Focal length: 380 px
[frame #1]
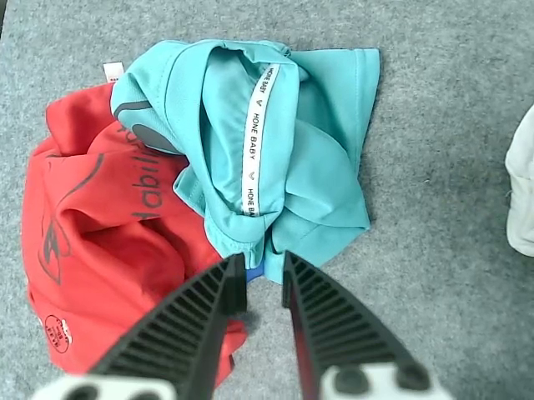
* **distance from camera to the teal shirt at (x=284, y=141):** 21.7 cm
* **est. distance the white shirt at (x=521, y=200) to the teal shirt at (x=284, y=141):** 17.7 cm
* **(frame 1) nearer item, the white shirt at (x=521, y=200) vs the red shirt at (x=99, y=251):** The red shirt
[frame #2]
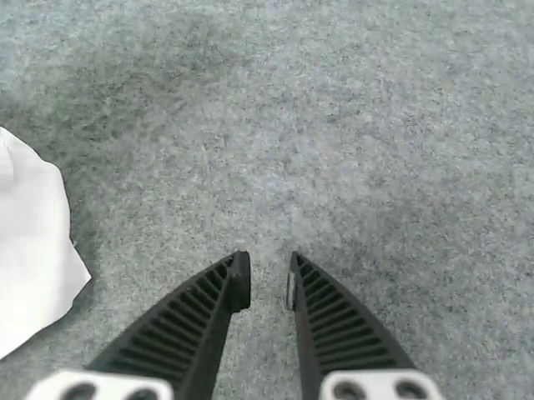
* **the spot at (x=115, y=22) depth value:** 27.0 cm
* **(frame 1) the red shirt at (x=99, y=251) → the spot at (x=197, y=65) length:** 12.2 cm
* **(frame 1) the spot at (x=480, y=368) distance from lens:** 25.7 cm
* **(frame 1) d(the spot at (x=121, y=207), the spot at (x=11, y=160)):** 24.0 cm
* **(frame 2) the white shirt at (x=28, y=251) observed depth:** 18.8 cm
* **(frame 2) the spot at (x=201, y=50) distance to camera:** 26.7 cm
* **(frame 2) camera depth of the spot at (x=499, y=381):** 19.3 cm
